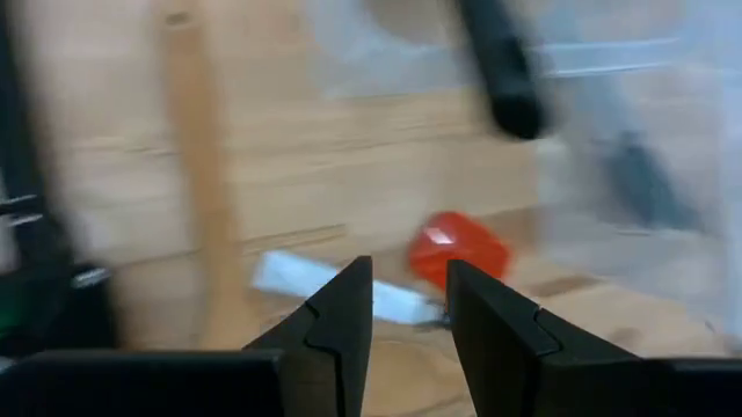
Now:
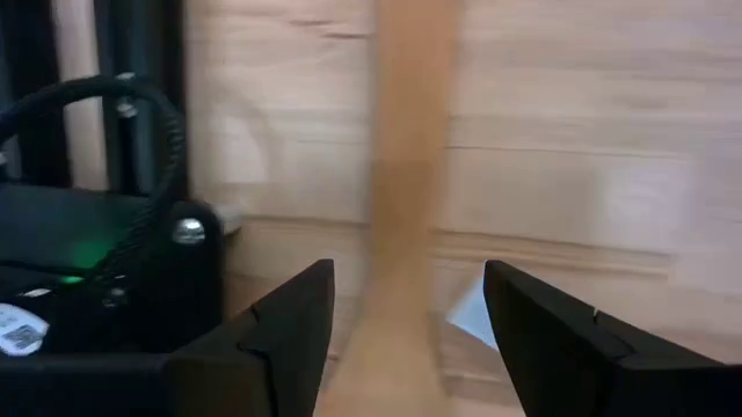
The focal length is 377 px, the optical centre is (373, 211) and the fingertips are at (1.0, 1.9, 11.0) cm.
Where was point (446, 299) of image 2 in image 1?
[248, 277]
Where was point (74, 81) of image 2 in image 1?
out of view
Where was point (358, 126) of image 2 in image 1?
[178, 199]
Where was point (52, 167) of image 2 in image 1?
out of view
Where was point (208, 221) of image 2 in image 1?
[97, 271]
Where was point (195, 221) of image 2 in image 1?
[89, 273]
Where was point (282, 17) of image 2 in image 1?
[120, 149]
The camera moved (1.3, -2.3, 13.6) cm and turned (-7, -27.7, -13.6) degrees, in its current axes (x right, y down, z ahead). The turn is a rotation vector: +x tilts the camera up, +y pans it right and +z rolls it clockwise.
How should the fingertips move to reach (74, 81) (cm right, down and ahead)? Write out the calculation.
In image 1: out of view, so can't triangulate
Estimated depth ≈ 12.5 cm
Right of the camera ≈ -10.1 cm
Down from the camera ≈ -4.4 cm
Offset = (right, down, depth) - fingertips = (-10.1, -4.4, 12.5) - (1.0, 1.9, 11.0) = (-11.1, -6.3, 1.5) cm
Is that point where the fingertips would close? no
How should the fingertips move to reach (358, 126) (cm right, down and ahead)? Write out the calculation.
In image 1: (178, 199)
Lens distortion: small, but there's too little parallax to triangulate reliably
Estimated depth ≈ 13.3 cm
Right of the camera = (x - centre x) * depth / focal length = (358 - 373) * 13.3 / 377 = -0.5 cm
Down from the camera = (y - centre y) * depth / focal length = (126 - 211) * 13.3 / 377 = -3.0 cm
Offset = (right, down, depth) - fingertips = (-0.5, -3.0, 13.3) - (1.0, 1.9, 11.0) = (-1.5, -4.9, 2.3) cm
Is that point where the fingertips would close? no
